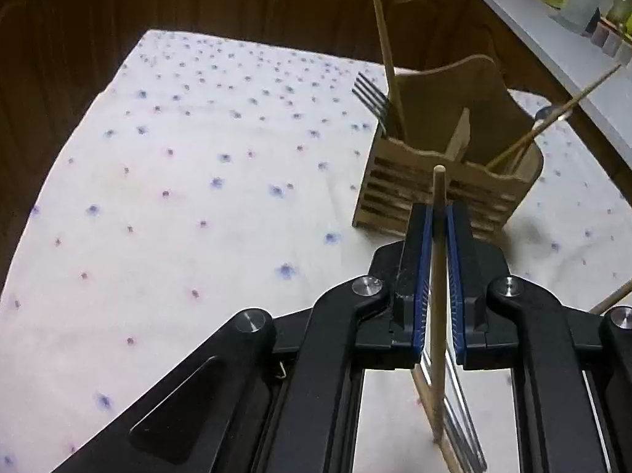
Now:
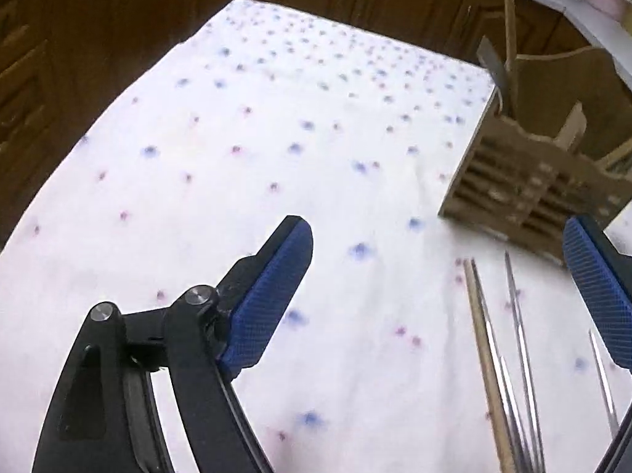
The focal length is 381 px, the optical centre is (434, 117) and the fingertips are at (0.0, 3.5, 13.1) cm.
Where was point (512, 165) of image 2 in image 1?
[406, 178]
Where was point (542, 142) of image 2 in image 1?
[430, 156]
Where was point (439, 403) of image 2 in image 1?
[375, 393]
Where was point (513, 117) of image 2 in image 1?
[400, 135]
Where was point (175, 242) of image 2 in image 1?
[130, 292]
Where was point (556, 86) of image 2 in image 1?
[442, 97]
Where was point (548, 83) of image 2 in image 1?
[434, 96]
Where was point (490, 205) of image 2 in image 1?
[396, 213]
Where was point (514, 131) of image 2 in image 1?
[402, 149]
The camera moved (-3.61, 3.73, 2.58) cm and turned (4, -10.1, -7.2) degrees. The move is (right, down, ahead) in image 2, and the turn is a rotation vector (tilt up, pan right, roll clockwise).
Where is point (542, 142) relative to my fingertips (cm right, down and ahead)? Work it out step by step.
In image 1: (430, 156)
Lens distortion: too large to triangulate
Depth ≈ 27.7 cm
Right of the camera ≈ 8.1 cm
Down from the camera ≈ 1.9 cm
From the fingertips = (right, down, depth) - fingertips = (8.1, 1.9, 27.7) - (0.0, 3.5, 13.1) = (8.1, -1.6, 14.6) cm
Between the fingers? no
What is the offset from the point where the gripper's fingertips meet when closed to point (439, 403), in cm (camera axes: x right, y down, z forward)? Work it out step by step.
In image 1: (375, 393)
Lens distortion: too large to triangulate
Depth ≈ 19.3 cm
Right of the camera ≈ 0.3 cm
Down from the camera ≈ 18.3 cm
From the fingertips = (right, down, depth) - fingertips = (0.3, 18.3, 19.3) - (0.0, 3.5, 13.1) = (0.3, 14.8, 6.2) cm
Between the fingers? no
